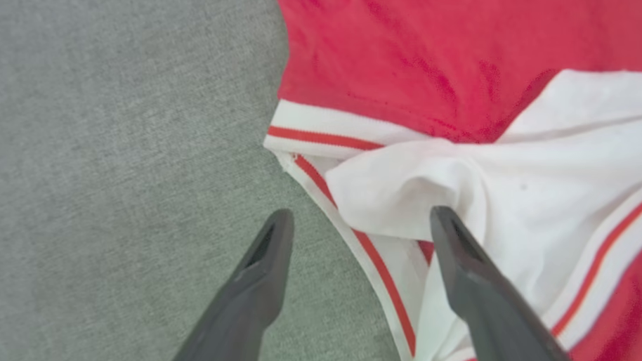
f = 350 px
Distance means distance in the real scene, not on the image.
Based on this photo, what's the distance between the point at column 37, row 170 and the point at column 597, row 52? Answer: 24.7 cm
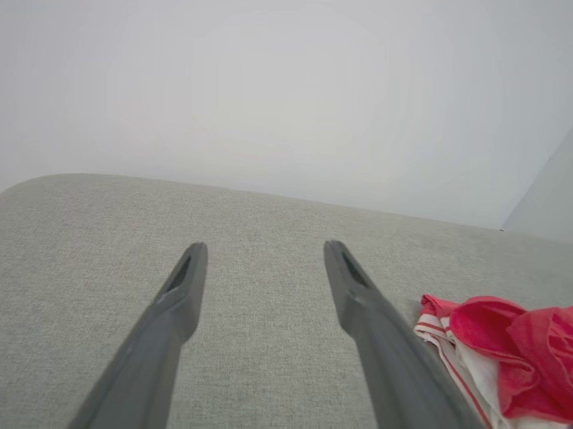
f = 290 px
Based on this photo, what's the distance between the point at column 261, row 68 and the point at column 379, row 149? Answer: 29.0 cm
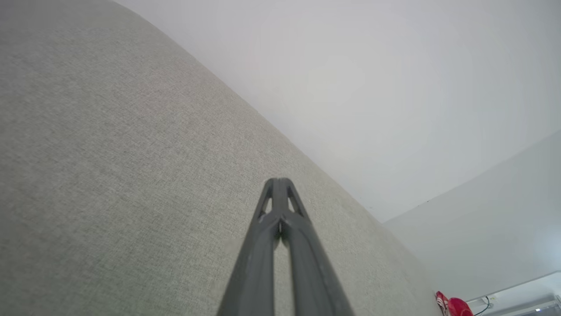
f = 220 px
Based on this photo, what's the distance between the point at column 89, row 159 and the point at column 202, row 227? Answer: 10.1 cm
